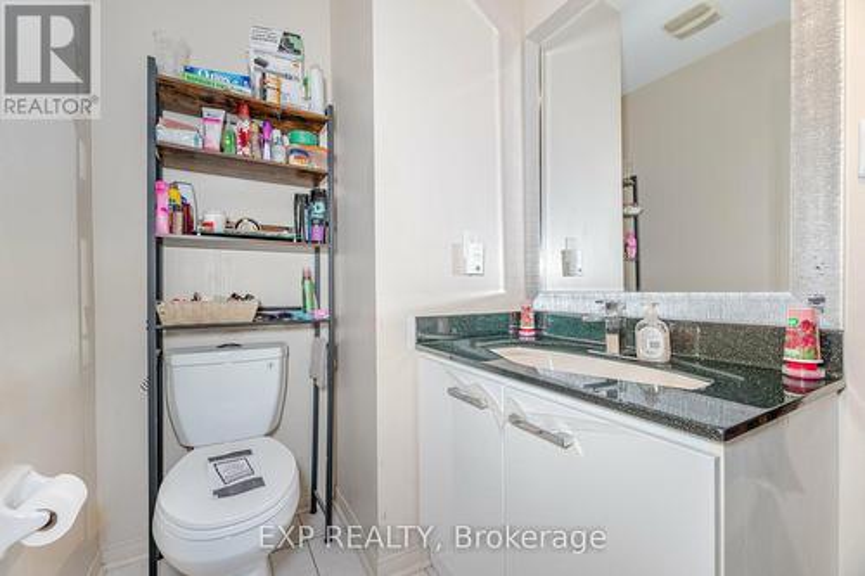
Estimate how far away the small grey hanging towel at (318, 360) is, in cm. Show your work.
Edge pixels: (320, 336), (319, 388)
Real span ~ 21.5 cm
Apparent span = sqrt((320 - 319)**2 + (388 - 336)**2) = 52 px
Focal length ~ 380 px
Depth = focal length * real span / apparent span = 380 * 21.5 / 52 = 157.1 cm
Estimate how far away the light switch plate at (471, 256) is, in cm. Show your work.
Edge pixels: (468, 231), (468, 276)
Real span ~ 16.7 cm
Apparent span = 276 - 231 = 45 px
Depth = focal length * real span / apparent span = 380 * 16.7 / 45 = 141.0 cm
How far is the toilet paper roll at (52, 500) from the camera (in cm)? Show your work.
Edge pixels: (82, 479), (21, 543)
Real span ~ 14.8 cm
Apparent span = sqrt((82 - 21)**2 + (543 - 479)**2) = 88 px
Depth = focal length * real span / apparent span = 380 * 14.8 / 88 = 63.9 cm
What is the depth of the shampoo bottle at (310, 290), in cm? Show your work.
Edge pixels: (308, 268), (310, 313)
Real span ~ 19.5 cm
Apparent span = sqrt((310 - 308)**2 + (313 - 268)**2) = 45 px
Depth = focal length * real span / apparent span = 380 * 19.5 / 45 = 164.7 cm
